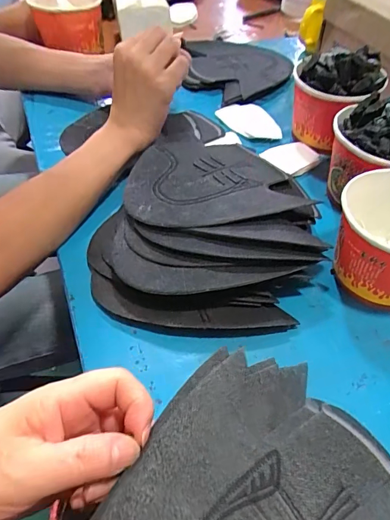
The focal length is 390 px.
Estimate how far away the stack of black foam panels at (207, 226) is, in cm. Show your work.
Edges: (94, 233), (296, 325)
True span ≈ 23.0 cm
Apparent span = √((296 − 94)² + (325 − 233)²) = 222 px
Distance from the camera = focal length × true span ÷ apparent span = 390 × 23.0 ÷ 222 = 40.4 cm
